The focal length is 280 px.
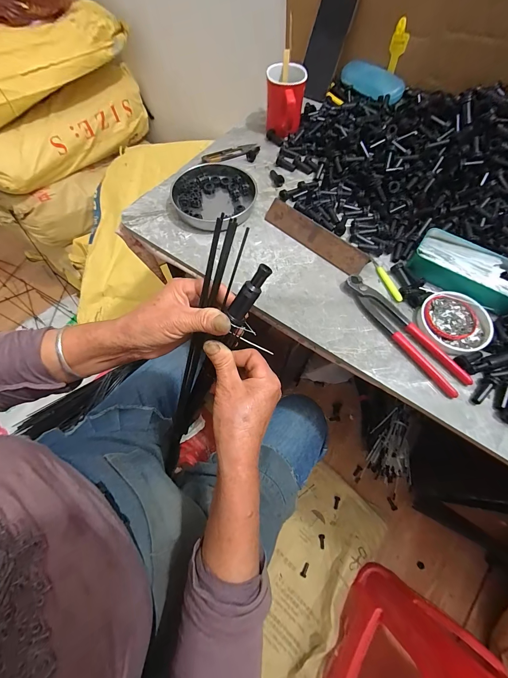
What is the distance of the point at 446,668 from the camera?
0.59 metres

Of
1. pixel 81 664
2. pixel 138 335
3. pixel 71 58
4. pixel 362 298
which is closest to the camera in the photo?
pixel 81 664

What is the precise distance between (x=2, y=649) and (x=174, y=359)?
0.47m

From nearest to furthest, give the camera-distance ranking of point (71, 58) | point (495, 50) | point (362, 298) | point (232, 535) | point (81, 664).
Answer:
1. point (81, 664)
2. point (232, 535)
3. point (362, 298)
4. point (495, 50)
5. point (71, 58)

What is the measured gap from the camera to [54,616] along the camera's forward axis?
0.17 m

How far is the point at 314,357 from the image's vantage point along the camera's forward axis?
1177 millimetres

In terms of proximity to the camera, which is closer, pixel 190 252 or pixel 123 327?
pixel 123 327

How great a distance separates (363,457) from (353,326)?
0.85 m

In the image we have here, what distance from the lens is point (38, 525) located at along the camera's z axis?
0.696ft

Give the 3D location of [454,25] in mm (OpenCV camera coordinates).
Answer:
(366, -571, 509)

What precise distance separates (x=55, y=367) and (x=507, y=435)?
1.674 feet

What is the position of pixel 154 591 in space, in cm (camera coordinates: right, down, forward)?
(-10.4, 26.4, 29.2)

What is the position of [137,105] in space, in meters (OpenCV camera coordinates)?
(-0.444, -0.887, 1.059)

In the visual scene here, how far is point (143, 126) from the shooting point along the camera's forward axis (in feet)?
3.71

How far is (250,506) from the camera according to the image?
0.25m

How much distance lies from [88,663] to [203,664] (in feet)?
0.33

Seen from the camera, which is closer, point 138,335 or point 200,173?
point 138,335

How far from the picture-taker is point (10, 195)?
35.89 inches

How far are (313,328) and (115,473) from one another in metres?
0.32

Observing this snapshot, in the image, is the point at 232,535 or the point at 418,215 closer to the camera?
the point at 232,535

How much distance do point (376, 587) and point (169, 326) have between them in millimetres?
1095

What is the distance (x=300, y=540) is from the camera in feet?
3.09

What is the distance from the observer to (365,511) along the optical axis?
0.97 m
